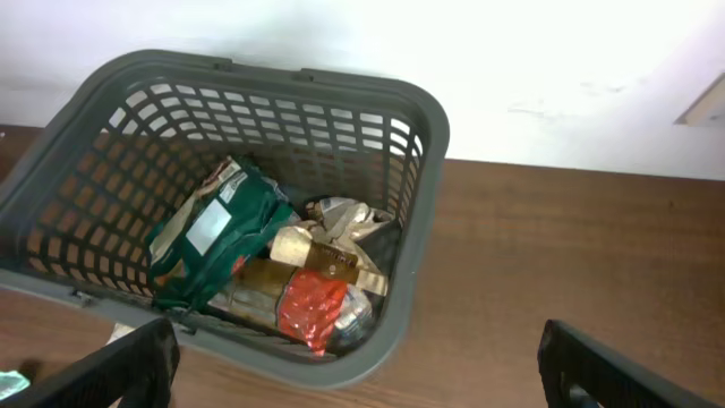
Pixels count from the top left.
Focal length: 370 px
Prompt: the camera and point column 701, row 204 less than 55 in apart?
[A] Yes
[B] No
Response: A

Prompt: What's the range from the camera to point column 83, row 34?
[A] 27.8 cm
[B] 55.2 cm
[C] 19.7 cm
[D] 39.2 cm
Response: B

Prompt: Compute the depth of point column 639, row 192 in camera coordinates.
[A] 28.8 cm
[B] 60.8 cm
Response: B

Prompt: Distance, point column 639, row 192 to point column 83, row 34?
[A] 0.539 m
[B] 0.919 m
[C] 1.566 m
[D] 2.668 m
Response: B

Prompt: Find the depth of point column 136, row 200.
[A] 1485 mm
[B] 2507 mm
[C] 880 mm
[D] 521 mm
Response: D

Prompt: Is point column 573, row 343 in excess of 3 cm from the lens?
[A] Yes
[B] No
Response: A

